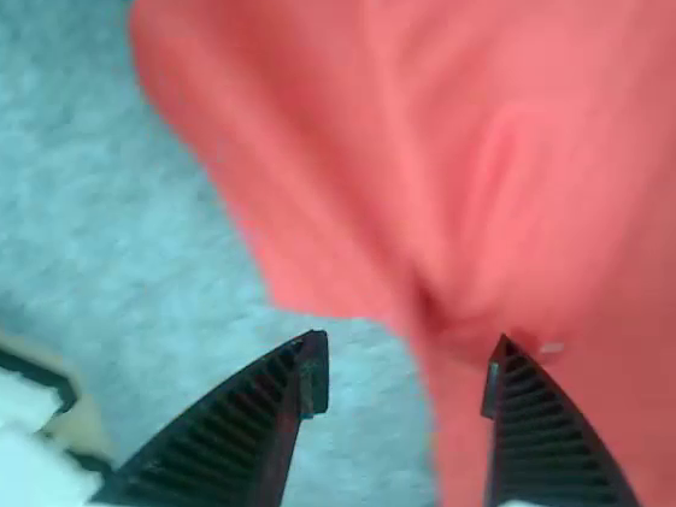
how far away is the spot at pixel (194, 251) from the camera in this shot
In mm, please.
188 mm.

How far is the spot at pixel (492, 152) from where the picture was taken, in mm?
159 mm.

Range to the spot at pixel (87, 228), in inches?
7.5 in.

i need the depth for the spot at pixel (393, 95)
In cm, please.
15.4 cm.

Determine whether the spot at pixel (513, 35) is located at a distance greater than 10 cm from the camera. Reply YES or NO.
YES.

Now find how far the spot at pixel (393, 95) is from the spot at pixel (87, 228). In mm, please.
113 mm.

